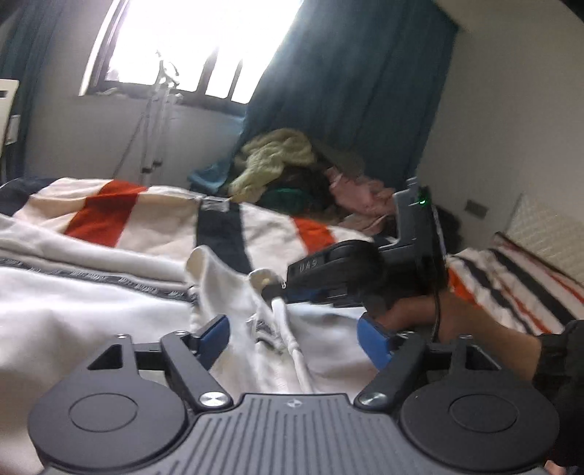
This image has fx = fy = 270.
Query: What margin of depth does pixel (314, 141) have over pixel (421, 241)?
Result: About 1.35 m
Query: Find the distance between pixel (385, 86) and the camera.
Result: About 1.61 m
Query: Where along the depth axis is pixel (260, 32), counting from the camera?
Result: About 1.35 m
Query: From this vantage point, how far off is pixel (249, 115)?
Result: About 1.43 m
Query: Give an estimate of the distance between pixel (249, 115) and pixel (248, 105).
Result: About 0.06 m
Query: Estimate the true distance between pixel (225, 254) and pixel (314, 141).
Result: About 1.35 m
